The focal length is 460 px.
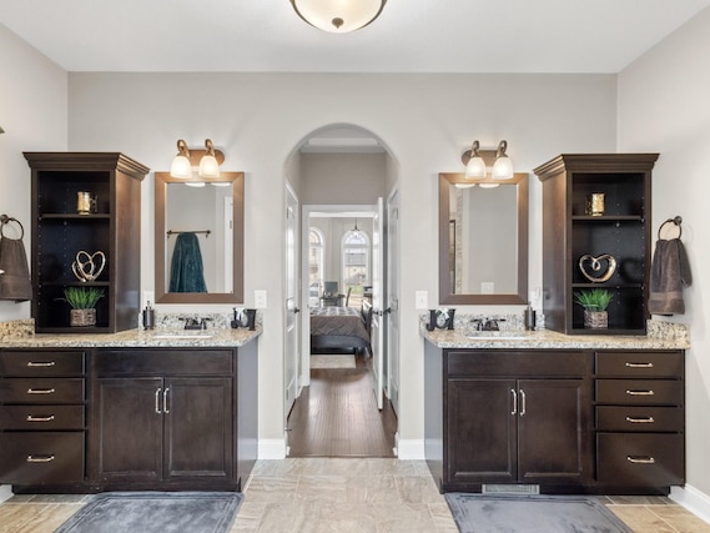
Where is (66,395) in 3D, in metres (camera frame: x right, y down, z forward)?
(-1.66, 0.74, 2.64)

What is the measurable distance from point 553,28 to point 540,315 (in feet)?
6.09

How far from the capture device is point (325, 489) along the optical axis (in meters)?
2.80

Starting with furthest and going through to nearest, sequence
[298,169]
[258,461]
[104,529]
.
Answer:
1. [298,169]
2. [258,461]
3. [104,529]

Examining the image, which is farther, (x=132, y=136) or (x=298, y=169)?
(x=298, y=169)

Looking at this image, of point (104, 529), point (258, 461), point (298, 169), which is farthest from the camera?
point (298, 169)

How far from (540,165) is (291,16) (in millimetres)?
1938

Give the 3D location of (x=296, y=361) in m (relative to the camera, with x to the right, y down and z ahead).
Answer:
(-0.58, 0.93, 4.52)

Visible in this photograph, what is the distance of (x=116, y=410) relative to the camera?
8.70ft

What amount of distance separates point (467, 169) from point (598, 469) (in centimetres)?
202

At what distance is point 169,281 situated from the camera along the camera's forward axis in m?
3.32

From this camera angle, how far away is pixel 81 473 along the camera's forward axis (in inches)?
104

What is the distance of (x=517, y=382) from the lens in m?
2.67

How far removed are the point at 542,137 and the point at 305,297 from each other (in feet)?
9.44

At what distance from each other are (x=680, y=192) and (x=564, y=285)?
0.83 metres

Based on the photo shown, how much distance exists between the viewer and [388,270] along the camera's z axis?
13.8 ft

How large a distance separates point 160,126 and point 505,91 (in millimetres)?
2517

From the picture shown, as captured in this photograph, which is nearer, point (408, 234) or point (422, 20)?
point (422, 20)

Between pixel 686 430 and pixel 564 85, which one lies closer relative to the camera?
pixel 686 430

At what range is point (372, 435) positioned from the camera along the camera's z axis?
369 centimetres

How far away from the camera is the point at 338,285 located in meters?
11.7

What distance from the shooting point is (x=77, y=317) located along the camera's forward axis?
301 cm

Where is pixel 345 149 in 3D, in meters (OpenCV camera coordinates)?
(-0.11, -1.28, 5.01)
